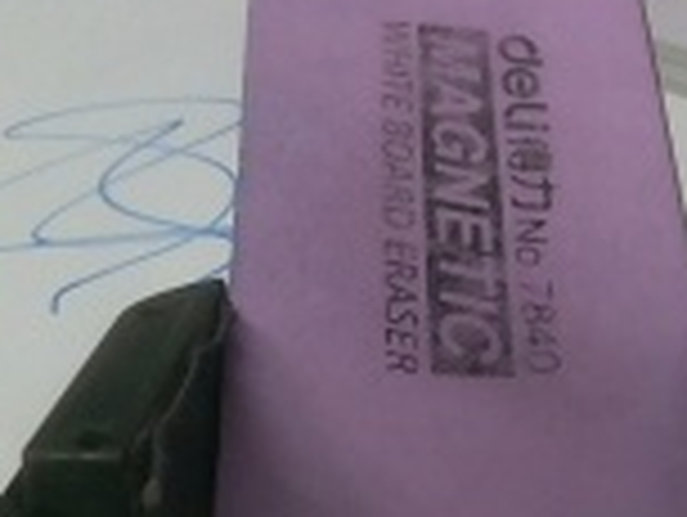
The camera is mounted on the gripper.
Which one's nearer, the scribble at x=74, y=195 or the eraser at x=455, y=155? Answer in a sentence.
=> I'd say the eraser.
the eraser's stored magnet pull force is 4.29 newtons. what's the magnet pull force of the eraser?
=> the eraser's magnet pull force is 4.29 newtons.
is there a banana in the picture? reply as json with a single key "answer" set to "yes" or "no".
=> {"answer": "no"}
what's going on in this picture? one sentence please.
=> a purple magnetic whiteboard eraser with dark printed text is seen up close in front of a white surface with blue scribbles, with a dark gripper-like part at the lower left.
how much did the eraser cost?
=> i can't tell what the eraser cost from a photo.
